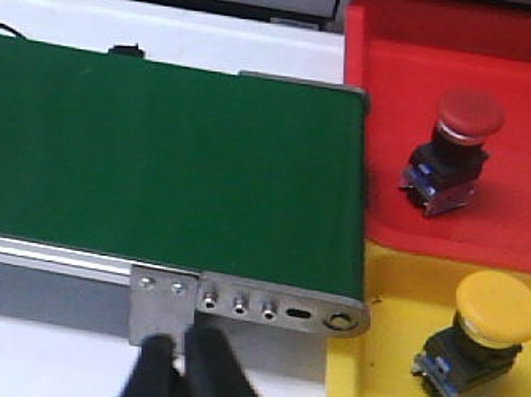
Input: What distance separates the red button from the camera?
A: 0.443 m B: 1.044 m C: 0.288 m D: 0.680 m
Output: A
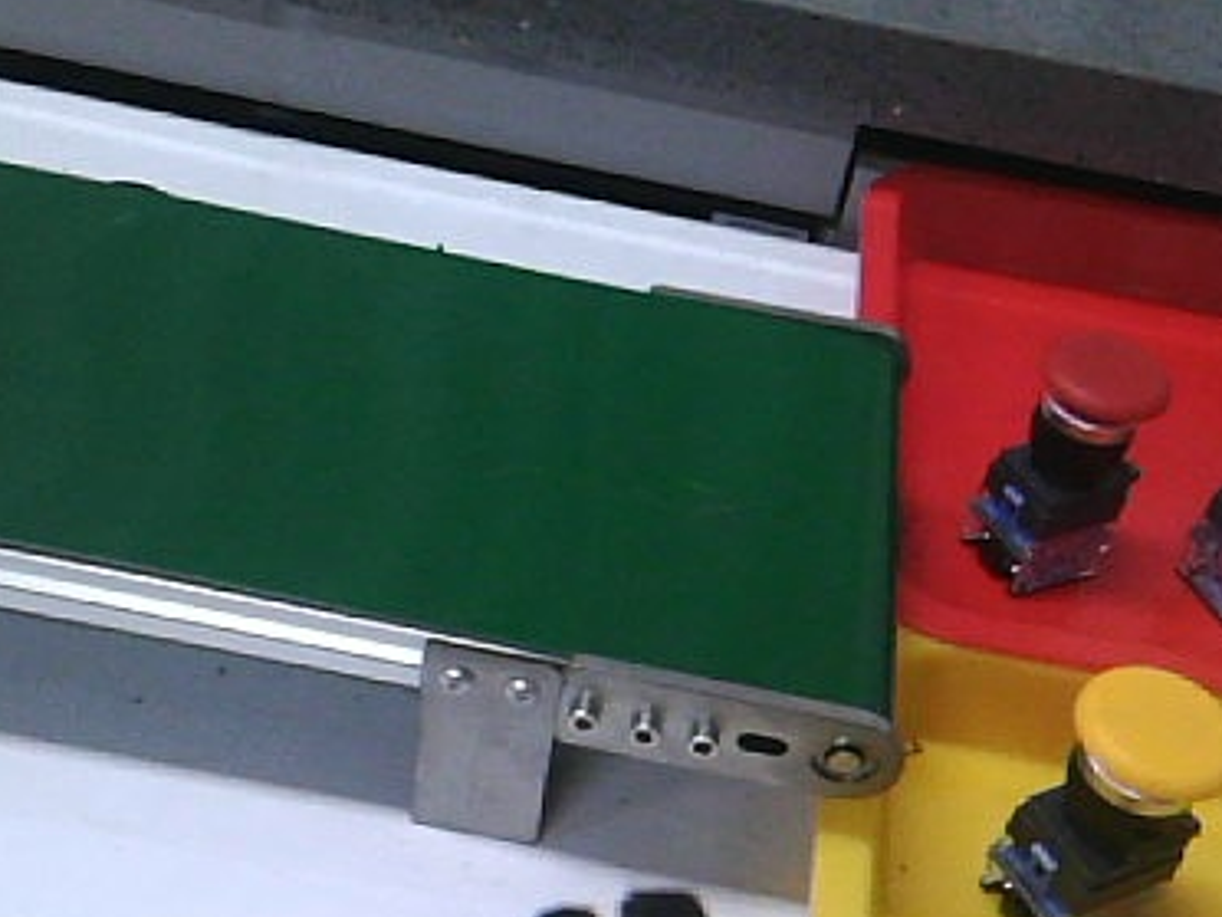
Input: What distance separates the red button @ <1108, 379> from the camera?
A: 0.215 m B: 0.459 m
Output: B
